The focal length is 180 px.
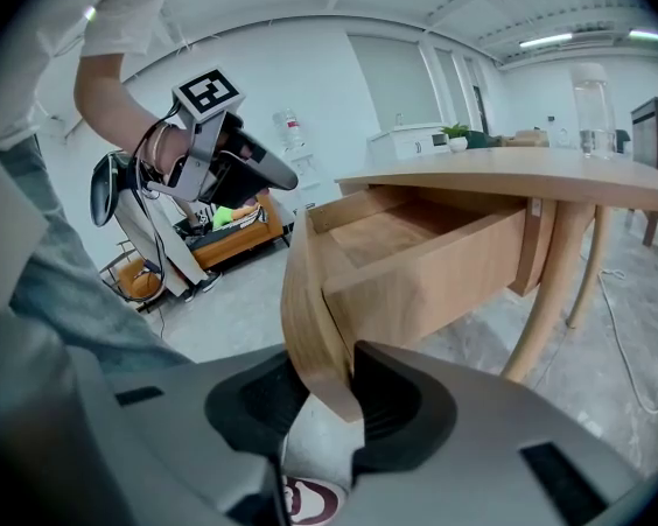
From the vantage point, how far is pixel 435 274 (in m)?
0.105

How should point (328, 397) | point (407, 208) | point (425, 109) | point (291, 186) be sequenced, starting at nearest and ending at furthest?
point (328, 397)
point (291, 186)
point (407, 208)
point (425, 109)

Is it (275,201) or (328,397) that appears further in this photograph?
(275,201)

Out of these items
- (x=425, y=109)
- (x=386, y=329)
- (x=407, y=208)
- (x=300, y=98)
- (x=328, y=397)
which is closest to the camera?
(x=328, y=397)

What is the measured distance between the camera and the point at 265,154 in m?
0.189

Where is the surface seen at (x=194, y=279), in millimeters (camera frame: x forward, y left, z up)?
(1270, 1122, -144)

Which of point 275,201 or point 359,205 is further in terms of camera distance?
point 275,201

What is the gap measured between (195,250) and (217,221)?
1.346ft

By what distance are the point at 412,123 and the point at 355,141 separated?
1176 millimetres

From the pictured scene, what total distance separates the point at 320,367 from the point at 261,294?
100.1 centimetres

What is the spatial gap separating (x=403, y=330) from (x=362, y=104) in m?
2.659

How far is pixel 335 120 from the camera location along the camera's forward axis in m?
1.756

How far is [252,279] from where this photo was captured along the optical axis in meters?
1.229

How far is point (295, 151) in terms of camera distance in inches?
61.17

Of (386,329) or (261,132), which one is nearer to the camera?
(386,329)

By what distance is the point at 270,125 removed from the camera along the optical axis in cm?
160.0

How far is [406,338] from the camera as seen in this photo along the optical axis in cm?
11.7

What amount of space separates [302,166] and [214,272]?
52.34 inches

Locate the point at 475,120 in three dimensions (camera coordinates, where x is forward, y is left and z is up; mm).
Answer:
(2295, -3003, 2923)

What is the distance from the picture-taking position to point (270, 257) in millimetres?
1511

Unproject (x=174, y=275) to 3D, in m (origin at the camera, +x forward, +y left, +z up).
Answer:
(1.199, 1.282, -0.118)

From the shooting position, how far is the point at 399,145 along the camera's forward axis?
1598 millimetres

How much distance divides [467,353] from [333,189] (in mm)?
2090
